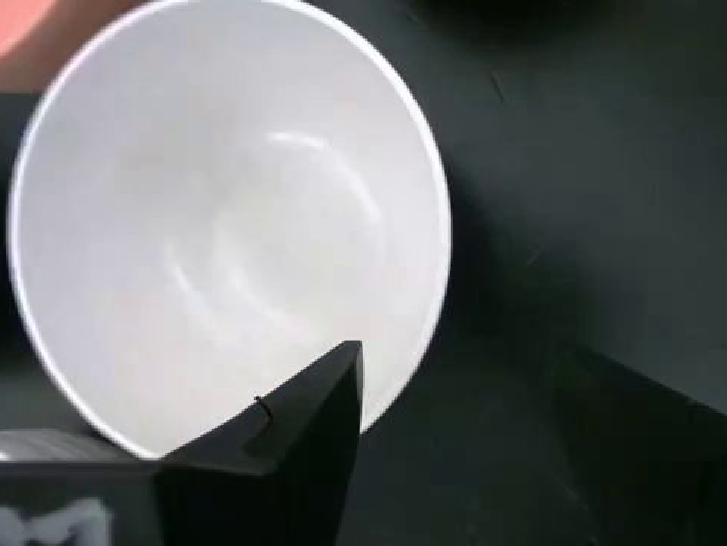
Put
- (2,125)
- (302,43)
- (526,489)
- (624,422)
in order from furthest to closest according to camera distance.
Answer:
(2,125) > (526,489) > (302,43) > (624,422)

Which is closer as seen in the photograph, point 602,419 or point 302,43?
point 602,419

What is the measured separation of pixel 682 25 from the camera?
0.18m

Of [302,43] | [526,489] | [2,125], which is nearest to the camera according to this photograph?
[302,43]

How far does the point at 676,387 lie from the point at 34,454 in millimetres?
262

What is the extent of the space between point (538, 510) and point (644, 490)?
0.543 feet

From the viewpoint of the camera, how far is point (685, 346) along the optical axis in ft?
0.61

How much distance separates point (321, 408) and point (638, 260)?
17.0 cm

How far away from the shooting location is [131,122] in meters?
0.18

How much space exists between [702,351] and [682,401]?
14.8cm

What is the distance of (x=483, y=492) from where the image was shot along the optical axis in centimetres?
21.6

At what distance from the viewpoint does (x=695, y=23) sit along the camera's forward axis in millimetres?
179

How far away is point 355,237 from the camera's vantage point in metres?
0.20

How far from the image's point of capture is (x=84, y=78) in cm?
16.1

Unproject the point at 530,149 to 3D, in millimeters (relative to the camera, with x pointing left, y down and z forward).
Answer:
(-71, -52, 201)

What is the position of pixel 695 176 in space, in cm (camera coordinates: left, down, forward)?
(-13.3, -3.9, 18.3)

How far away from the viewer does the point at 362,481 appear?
0.765 ft

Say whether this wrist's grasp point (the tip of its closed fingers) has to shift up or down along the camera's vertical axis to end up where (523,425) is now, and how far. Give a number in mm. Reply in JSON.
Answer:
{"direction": "down", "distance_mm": 49}

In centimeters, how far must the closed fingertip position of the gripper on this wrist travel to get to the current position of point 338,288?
10.5

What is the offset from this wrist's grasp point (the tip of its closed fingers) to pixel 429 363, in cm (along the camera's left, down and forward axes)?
(-1.1, 2.3, 11.2)

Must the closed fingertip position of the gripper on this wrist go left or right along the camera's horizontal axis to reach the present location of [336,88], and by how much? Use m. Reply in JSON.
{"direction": "left", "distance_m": 0.028}

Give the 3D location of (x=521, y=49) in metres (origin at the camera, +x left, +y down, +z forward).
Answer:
(-0.067, -0.094, 0.200)

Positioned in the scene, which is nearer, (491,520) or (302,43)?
(302,43)

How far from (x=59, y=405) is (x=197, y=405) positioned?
0.503ft

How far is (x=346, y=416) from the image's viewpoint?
0.09 meters

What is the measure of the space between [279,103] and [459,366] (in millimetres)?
132
